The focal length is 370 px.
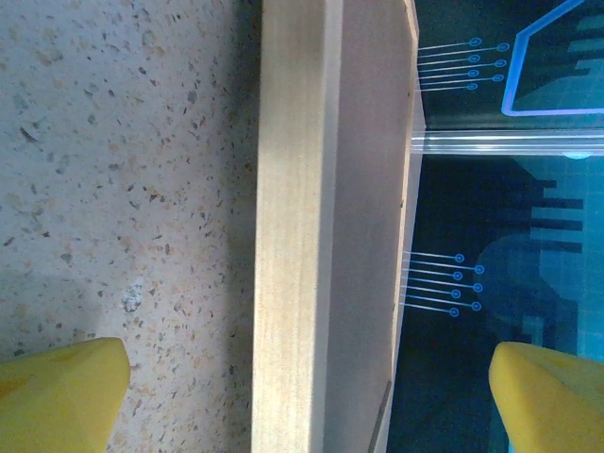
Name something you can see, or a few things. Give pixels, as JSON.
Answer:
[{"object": "rail", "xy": [293, 226]}]

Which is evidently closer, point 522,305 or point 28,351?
point 28,351

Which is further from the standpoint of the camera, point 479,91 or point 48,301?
point 479,91

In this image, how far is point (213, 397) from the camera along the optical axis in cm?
15.5

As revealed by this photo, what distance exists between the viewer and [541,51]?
0.540 meters

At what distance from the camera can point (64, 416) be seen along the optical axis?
0.071m

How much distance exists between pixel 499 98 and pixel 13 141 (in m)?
0.747

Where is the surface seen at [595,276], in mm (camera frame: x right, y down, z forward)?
(529, 92, 656)

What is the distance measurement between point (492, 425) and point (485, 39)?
65.5 centimetres

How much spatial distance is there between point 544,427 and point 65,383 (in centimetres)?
9.6

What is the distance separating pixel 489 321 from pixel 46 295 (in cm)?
76.7

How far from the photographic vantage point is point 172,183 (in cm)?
12.3

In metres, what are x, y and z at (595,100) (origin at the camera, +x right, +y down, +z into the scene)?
(0.501, -0.214, 0.621)

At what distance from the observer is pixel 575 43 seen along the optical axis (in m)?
0.519

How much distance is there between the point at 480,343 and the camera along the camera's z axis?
701mm

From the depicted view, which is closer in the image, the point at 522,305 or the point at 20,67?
the point at 20,67

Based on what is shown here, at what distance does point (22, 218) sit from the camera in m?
0.082

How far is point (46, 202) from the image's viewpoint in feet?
0.284
